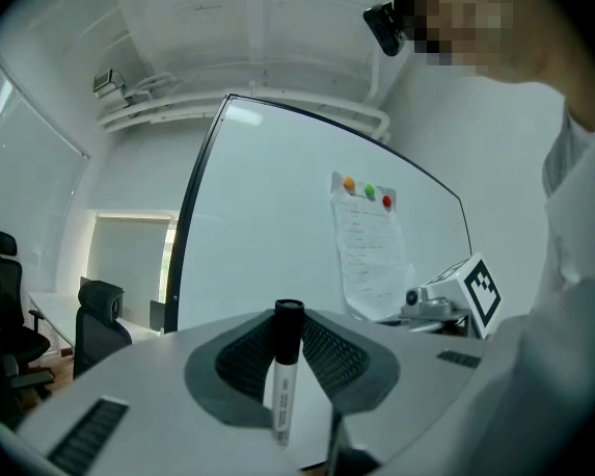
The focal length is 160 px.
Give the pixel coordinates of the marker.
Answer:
[284,376]

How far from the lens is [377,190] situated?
36.4 centimetres

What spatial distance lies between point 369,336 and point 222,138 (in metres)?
0.35

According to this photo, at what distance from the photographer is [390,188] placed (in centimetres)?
36.3

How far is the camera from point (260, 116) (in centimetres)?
29.5

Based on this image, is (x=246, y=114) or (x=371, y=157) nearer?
(x=246, y=114)

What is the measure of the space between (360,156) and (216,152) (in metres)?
0.35

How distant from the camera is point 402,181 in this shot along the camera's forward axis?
0.42m

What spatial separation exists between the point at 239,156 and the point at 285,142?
0.10 metres

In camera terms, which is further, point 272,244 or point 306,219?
point 306,219

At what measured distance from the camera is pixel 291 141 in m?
0.31

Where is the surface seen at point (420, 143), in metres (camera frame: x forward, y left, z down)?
(1.263, -1.296, -0.962)

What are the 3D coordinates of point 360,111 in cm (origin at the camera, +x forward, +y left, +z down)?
(120.4, -62.7, -120.0)

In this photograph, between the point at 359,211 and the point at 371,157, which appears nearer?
the point at 359,211

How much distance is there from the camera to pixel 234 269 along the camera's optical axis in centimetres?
21.7

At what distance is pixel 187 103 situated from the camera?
1.06 metres

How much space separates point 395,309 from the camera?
279 millimetres

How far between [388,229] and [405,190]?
0.18 m
